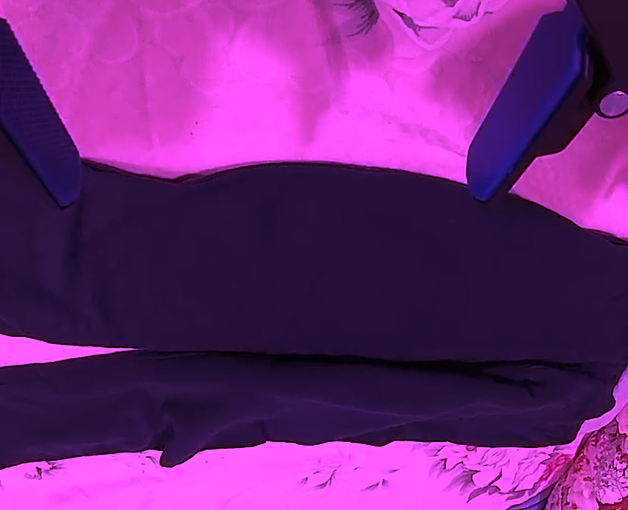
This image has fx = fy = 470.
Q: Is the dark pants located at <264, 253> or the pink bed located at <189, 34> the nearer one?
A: It looks like the pink bed is nearer.
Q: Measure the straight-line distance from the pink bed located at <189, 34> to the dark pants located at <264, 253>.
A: Roughly 12.4 centimetres.
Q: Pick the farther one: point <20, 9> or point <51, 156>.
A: Point <20, 9> is farther.
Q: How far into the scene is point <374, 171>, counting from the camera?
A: The camera is 23.5 centimetres from point <374, 171>.
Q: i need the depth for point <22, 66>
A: Close to 7.7 centimetres.
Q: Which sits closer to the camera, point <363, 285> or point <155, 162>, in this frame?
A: Point <155, 162>.
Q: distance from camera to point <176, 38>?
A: Depth: 17.7 centimetres.
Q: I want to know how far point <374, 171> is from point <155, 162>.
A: About 10.9 centimetres apart.
